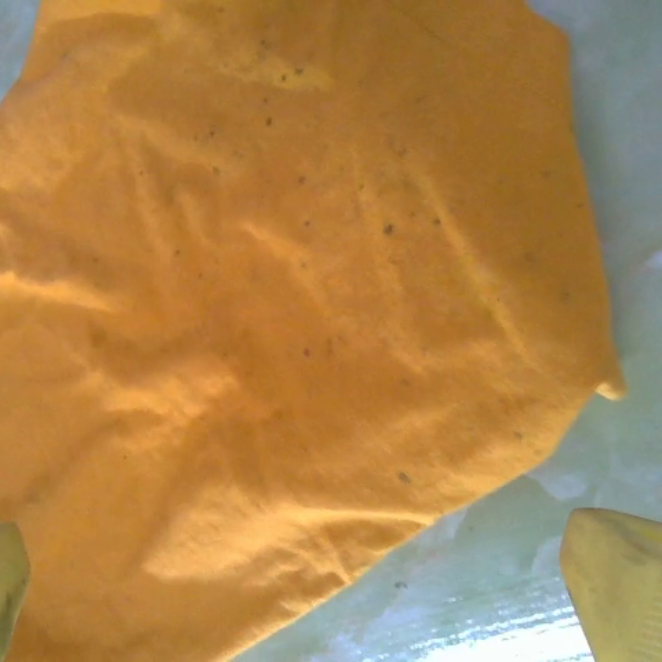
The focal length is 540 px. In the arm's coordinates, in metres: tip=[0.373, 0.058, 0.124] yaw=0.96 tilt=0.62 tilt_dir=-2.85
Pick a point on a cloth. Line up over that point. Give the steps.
Cloth: pixel (253, 304)
Going straight down, the gripper lands at: (437, 421)
Gap right in the picture ≈ -0.070 m
Gap up in the picture ≈ 0.041 m
Picture right, in the arm's axes = (cos(yaw), sin(yaw)) = (cos(0.96), sin(0.96)) = (0.574, 0.819)
Picture up, in the arm's axes = (-sin(yaw), cos(yaw)) = (-0.819, 0.574)
Move = gap right × picture right + gap up × picture up = -0.070 × (0.574, 0.819) + 0.041 × (-0.819, 0.574) = (-0.074, -0.034) m
Goal = tip + move = (0.373, 0.058) + (-0.074, -0.034) = (0.299, 0.024) m
Length of the move = √((-0.074)² + (-0.034)²) = 0.081 m
Lined up before moving (within 0.02 m)? 0.081 ≥ 0.02, so no
